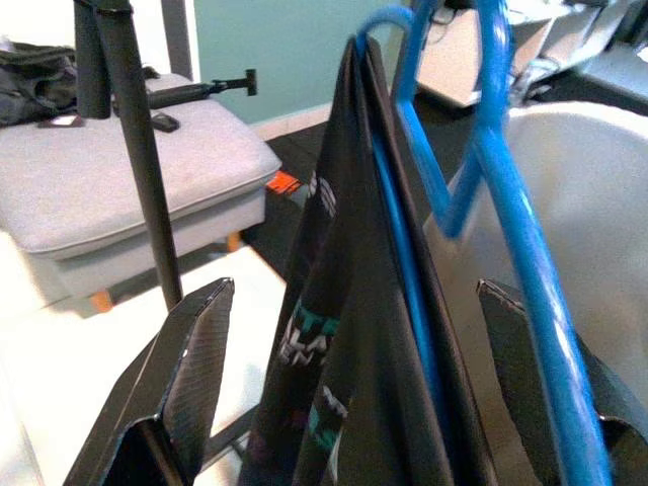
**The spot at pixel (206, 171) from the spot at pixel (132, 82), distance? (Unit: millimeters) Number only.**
642

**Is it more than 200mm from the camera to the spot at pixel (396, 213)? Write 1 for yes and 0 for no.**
0

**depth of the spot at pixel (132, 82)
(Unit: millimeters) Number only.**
244

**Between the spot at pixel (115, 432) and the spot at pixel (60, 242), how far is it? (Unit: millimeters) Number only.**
785

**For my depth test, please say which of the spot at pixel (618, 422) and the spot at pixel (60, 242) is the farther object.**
spot at pixel (60, 242)

